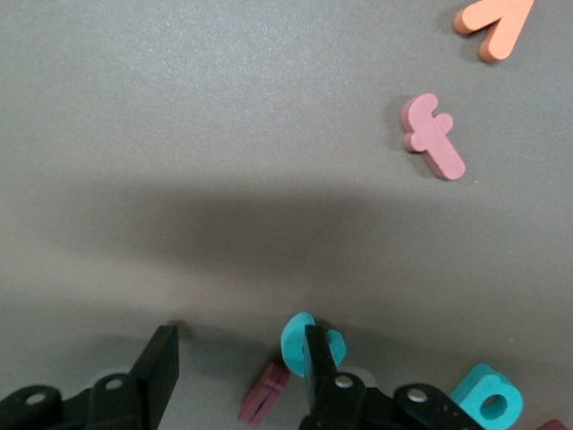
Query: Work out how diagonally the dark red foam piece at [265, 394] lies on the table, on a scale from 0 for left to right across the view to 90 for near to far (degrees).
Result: 59
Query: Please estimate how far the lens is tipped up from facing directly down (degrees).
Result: 13
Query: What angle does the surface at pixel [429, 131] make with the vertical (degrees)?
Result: 89
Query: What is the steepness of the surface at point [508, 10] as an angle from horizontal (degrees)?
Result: 1
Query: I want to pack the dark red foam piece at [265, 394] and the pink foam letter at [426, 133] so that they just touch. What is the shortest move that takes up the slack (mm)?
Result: 95
